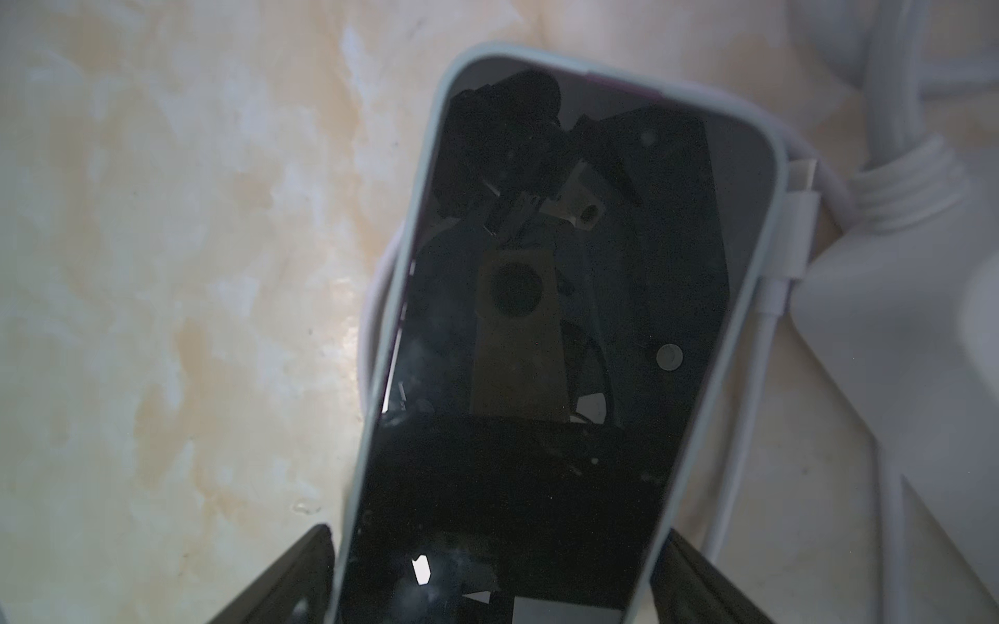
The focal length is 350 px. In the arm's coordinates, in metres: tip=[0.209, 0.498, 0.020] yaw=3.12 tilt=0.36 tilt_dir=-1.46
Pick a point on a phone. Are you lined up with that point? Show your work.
Phone: pixel (540, 475)
Spot straight below the gripper: (496, 528)
Gap right in the picture ≈ 0.011 m
Gap up in the picture ≈ 0.019 m
Picture right, in the arm's axes = (cos(yaw), sin(yaw)) = (cos(3.12), sin(3.12)) = (-1.000, 0.022)
Picture up, in the arm's axes = (-sin(yaw), cos(yaw)) = (-0.022, -1.000)
Move = gap right · picture right + gap up · picture up = 0.011 · (-1.000, 0.022) + 0.019 · (-0.022, -1.000) = (-0.011, -0.019) m
Target = tip + move = (0.209, 0.498) + (-0.011, -0.019) = (0.198, 0.479) m
Distance to move = √((-0.011)² + (-0.019)²) = 0.022 m
Lined up (within 0.02 m)? 0.022 ≥ 0.02, so no
